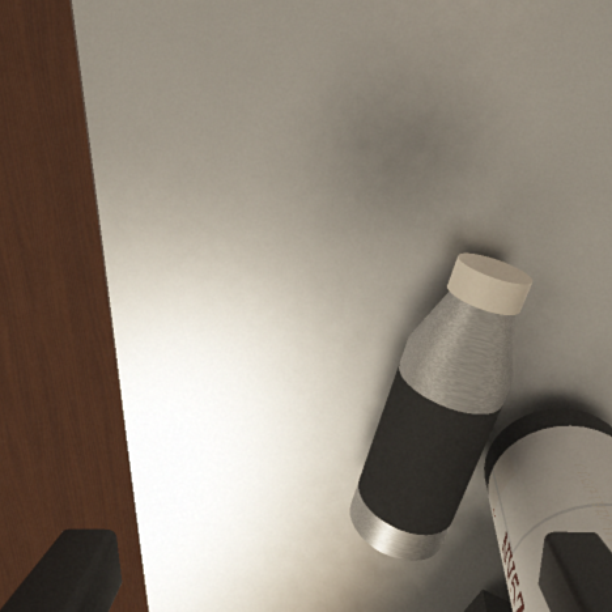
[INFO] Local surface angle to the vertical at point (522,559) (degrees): 0°
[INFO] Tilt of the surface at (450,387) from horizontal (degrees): 12°
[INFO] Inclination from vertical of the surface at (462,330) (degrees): 58°
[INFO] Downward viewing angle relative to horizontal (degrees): 67°
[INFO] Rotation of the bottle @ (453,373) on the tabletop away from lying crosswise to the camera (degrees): 76°
